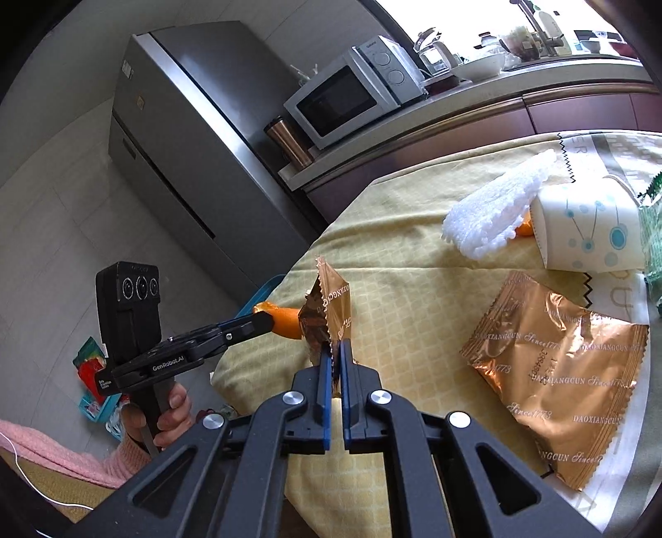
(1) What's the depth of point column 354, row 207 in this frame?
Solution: approx. 43.6 cm
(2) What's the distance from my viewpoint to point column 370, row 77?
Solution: approx. 54.9 cm
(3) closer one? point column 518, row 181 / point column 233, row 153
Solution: point column 518, row 181
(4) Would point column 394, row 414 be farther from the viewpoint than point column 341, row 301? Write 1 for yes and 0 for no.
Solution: 0
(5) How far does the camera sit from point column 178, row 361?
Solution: approx. 14.9 cm
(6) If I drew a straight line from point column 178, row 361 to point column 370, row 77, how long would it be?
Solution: approx. 80.6 cm
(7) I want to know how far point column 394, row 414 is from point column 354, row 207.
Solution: approx. 40.8 cm
